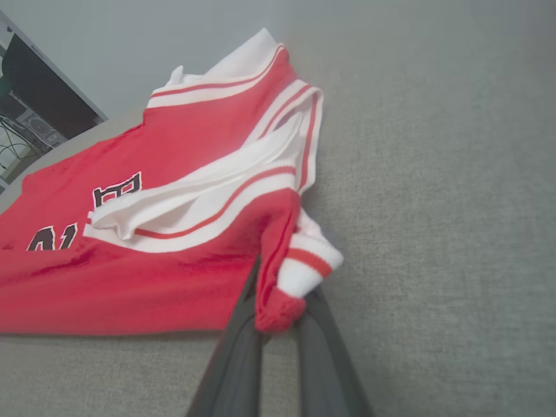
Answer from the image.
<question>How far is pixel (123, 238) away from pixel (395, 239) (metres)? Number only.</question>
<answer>0.159</answer>
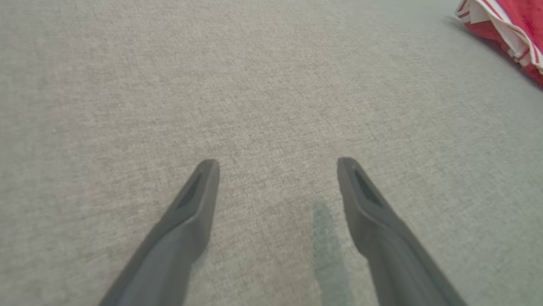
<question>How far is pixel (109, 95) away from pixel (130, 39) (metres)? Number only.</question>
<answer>0.043</answer>
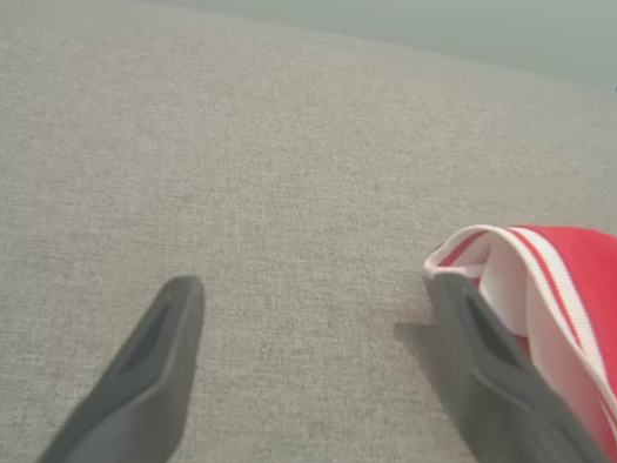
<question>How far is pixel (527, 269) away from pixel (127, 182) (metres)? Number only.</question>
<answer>0.163</answer>
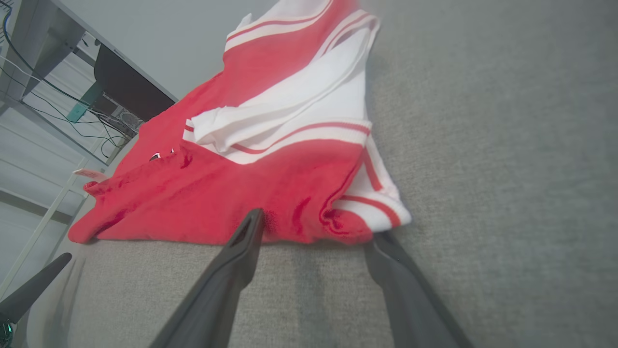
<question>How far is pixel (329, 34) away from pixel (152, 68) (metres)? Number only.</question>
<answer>0.755</answer>
